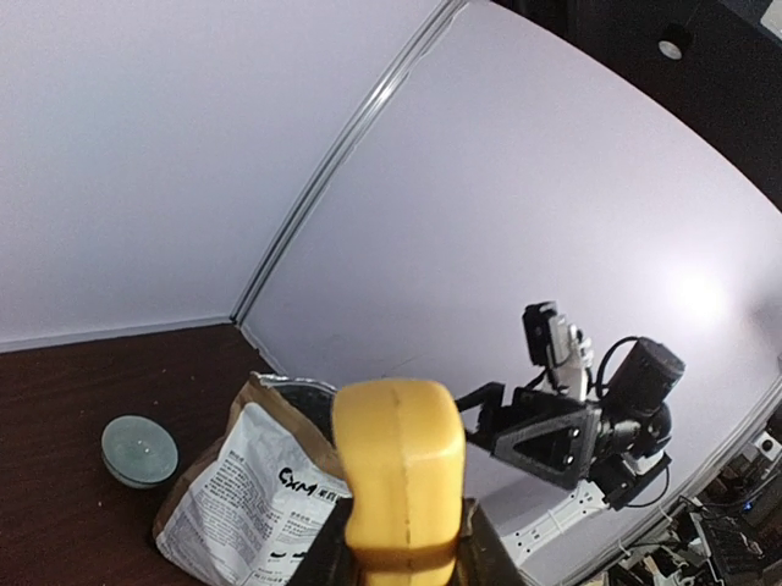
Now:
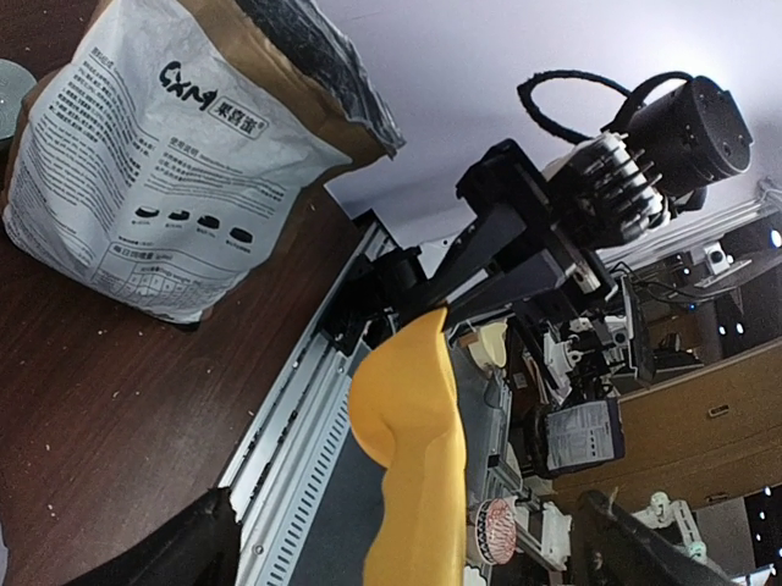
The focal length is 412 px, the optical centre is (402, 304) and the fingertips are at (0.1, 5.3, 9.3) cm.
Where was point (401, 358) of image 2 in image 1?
out of view
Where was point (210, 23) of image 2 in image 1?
[305, 443]
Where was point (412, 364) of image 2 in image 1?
out of view
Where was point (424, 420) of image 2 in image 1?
out of view
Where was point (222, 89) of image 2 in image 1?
[320, 483]
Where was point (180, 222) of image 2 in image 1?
[299, 559]
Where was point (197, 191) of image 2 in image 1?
[310, 540]
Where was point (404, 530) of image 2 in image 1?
out of view
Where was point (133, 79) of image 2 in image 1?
[261, 474]
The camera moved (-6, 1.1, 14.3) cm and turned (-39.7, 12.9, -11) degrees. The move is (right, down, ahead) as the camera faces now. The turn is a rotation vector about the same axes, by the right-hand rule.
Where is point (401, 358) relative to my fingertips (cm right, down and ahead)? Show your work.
Match in image 1: out of view, so can't triangulate
Depth ≈ 15.1 cm
Right of the camera = (x - centre x) · depth / focal length = (401 - 402) · 15.1 / 412 = 0.0 cm
Down from the camera = (y - centre y) · depth / focal length = (358 - 304) · 15.1 / 412 = 2.0 cm
From the fingertips = (right, down, depth) - fingertips = (0.0, 2.0, 15.1) - (0.1, 5.3, 9.3) = (-0.1, -3.3, 5.8) cm
Would the fingertips close on that exact spot? no
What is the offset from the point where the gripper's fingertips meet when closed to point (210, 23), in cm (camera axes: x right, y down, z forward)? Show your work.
Match in image 1: (305, 443)
Lens distortion: too large to triangulate
Depth ≈ 17.2 cm
Right of the camera ≈ -10.4 cm
Down from the camera ≈ -15.3 cm
From the fingertips = (right, down, depth) - fingertips = (-10.4, -15.3, 17.2) - (0.1, 5.3, 9.3) = (-10.5, -20.6, 7.9) cm
Would the fingertips close on that exact spot? no
